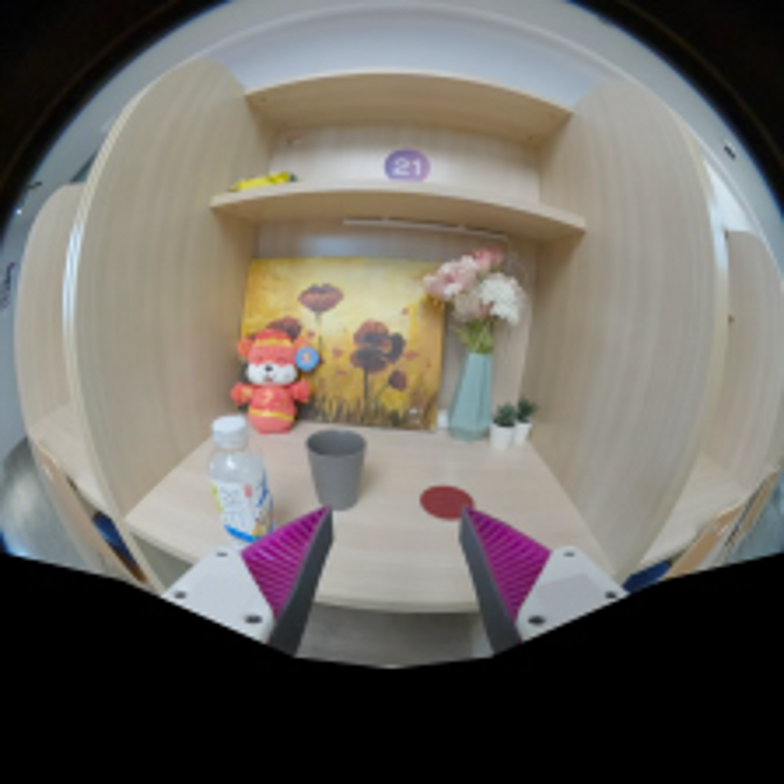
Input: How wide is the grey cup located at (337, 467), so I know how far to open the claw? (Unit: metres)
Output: 0.067 m.
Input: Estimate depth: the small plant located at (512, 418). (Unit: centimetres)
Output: 64.7 cm.
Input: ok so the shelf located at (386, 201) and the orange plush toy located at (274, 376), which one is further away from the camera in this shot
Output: The orange plush toy.
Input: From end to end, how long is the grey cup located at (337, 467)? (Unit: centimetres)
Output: 12.4 cm.
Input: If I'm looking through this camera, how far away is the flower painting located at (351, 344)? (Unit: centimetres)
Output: 69.8 cm.
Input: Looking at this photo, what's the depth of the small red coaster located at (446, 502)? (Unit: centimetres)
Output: 46.9 cm.
